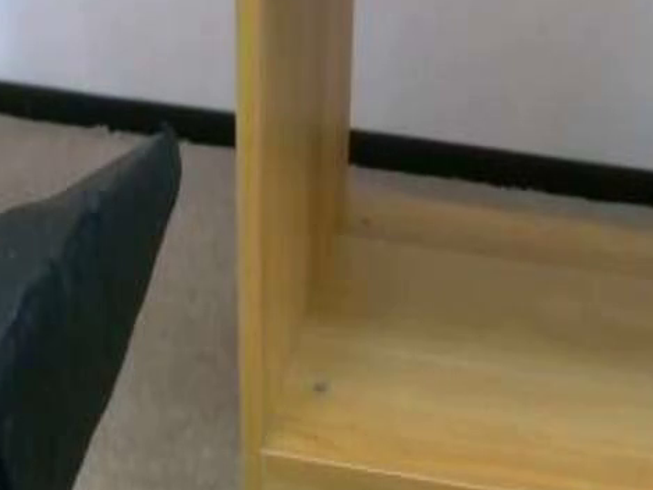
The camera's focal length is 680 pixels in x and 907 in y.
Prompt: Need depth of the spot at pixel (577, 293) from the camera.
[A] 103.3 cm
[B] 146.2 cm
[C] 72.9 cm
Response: [C] 72.9 cm

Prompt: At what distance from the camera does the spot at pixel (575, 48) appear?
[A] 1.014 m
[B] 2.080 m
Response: [A] 1.014 m

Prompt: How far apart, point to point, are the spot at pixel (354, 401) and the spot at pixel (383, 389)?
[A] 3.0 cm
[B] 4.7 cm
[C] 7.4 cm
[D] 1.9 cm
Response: [A] 3.0 cm

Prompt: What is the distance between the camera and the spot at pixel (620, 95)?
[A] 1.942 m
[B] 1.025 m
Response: [B] 1.025 m

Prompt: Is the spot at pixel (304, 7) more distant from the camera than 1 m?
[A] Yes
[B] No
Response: [B] No

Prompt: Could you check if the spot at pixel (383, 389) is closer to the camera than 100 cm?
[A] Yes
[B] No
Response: [A] Yes

